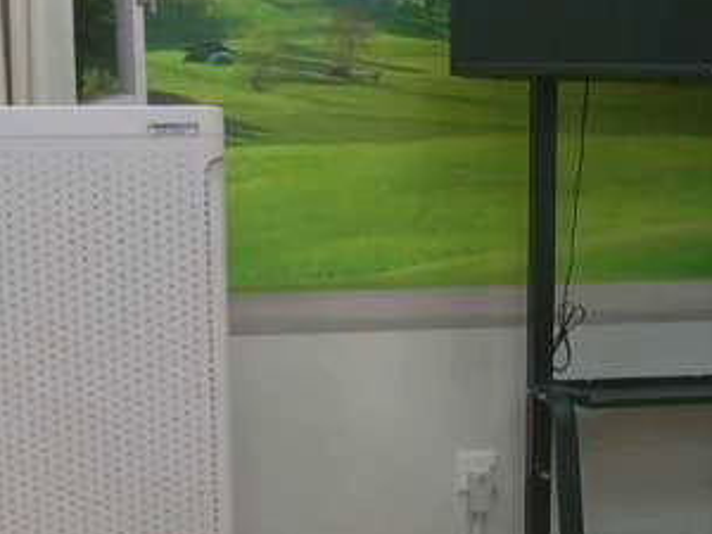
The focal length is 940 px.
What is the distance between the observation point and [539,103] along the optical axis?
70.66 inches

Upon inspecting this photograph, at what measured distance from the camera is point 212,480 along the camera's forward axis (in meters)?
1.33

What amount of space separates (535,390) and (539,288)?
0.19m

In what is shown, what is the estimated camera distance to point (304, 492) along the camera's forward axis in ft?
6.17

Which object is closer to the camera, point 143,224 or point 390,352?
point 143,224

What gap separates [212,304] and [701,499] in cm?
124.5

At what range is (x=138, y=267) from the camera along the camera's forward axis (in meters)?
1.31

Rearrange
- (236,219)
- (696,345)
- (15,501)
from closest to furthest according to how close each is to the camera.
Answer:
1. (15,501)
2. (236,219)
3. (696,345)

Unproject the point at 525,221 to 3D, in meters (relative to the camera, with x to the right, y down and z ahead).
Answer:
(0.340, -0.087, 1.932)

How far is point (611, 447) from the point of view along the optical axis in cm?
196.9

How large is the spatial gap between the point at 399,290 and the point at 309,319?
19.1cm

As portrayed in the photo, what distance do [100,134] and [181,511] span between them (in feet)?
1.80

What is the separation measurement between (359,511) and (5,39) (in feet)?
3.68

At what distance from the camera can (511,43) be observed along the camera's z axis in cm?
165.1

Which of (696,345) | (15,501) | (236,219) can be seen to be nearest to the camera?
(15,501)

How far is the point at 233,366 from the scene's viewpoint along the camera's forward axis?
6.069 ft

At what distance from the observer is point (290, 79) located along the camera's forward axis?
6.092ft

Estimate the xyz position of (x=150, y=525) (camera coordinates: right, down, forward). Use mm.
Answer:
(-300, 377, 1316)

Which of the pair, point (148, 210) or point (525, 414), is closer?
point (148, 210)

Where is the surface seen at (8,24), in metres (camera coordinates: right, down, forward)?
(-0.607, -0.419, 1.645)

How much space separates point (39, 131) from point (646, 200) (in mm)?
1234

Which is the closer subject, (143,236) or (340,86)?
(143,236)

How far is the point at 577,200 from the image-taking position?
6.387 feet
